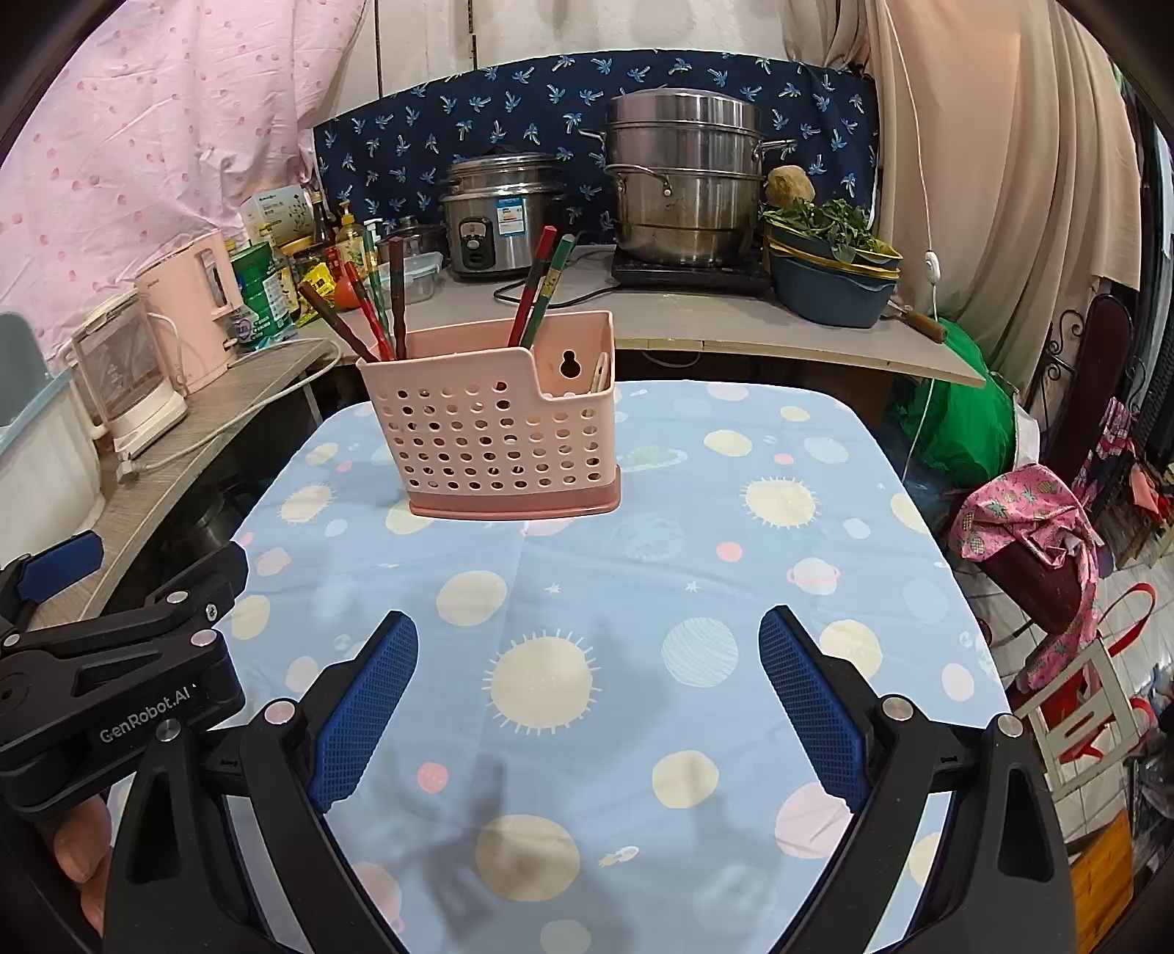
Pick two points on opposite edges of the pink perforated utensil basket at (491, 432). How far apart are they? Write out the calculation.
Actual span ≈ 16.0 cm
Edges: (484, 321), (497, 518)
Span in the image = √((497 - 484)² + (518 - 321)²) = 197 px
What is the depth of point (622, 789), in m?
0.20
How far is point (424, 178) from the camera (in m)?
0.92
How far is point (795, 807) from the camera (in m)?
0.18
